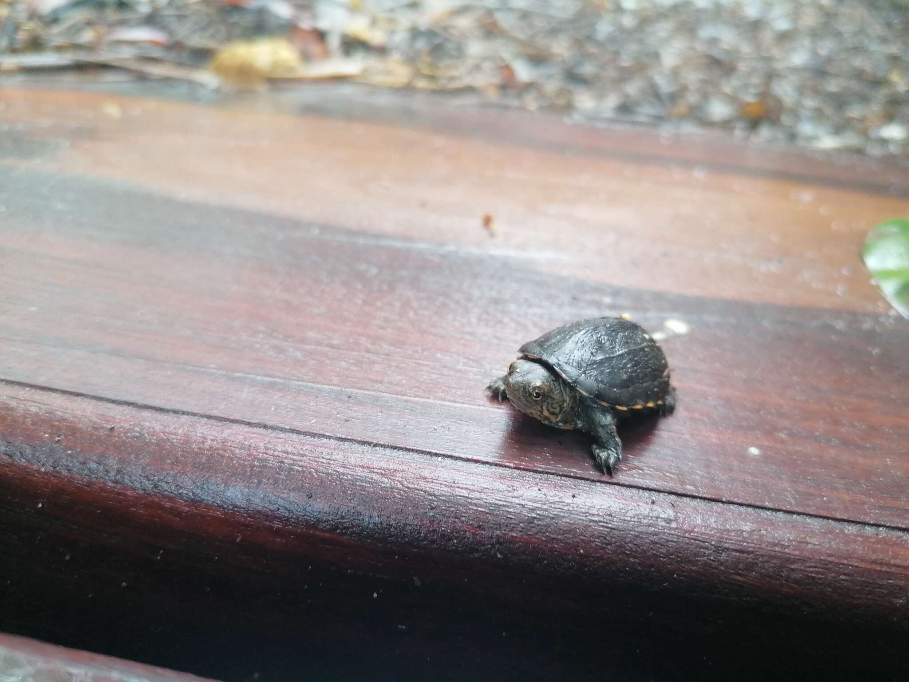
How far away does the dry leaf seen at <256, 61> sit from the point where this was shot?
Roughly 17.2 in

